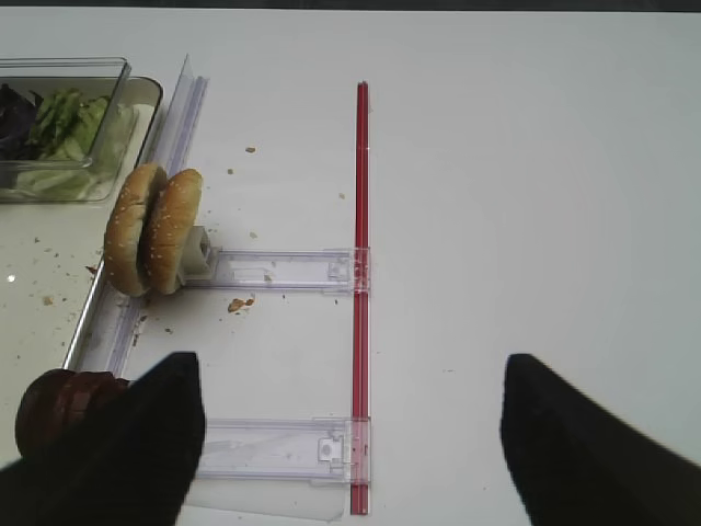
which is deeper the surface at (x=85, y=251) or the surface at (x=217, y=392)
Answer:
The surface at (x=85, y=251)
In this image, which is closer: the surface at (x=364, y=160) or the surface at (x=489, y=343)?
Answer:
The surface at (x=489, y=343)
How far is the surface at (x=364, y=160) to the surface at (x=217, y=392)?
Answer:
237 mm
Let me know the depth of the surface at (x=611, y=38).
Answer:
600 mm
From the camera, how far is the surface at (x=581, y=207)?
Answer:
450 mm
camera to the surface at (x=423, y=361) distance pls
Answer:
364 mm
